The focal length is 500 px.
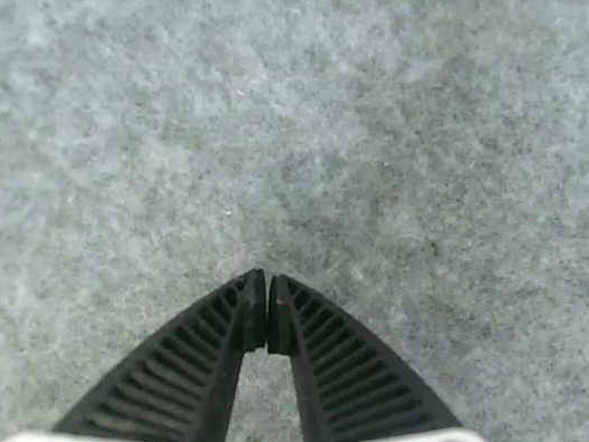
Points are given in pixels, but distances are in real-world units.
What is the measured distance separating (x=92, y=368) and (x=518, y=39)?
15.1 centimetres

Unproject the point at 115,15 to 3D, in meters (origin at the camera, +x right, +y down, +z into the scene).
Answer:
(-0.047, -0.054, 0.132)

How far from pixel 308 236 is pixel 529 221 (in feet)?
0.218

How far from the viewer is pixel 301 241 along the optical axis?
14.1cm

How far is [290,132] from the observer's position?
13.9 centimetres

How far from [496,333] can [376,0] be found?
0.102 meters

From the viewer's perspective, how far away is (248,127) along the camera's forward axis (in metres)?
0.137

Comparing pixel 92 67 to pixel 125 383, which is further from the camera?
pixel 92 67

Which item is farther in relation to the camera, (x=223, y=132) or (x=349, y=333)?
(x=223, y=132)

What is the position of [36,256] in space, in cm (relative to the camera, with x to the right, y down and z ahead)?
(-6.7, 0.9, 13.4)

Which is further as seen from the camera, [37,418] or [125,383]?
[37,418]

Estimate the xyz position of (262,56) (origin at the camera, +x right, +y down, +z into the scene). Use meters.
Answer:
(-0.009, -0.045, 0.136)

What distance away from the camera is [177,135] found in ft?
0.445

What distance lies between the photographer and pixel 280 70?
0.450 ft

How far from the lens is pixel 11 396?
0.136m

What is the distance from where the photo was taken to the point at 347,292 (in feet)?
0.470

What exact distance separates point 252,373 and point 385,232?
0.054 metres

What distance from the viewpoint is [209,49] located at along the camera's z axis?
0.135 metres

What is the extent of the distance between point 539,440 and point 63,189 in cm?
15.5

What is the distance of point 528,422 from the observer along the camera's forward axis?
0.152m

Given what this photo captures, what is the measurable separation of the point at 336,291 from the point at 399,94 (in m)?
0.059
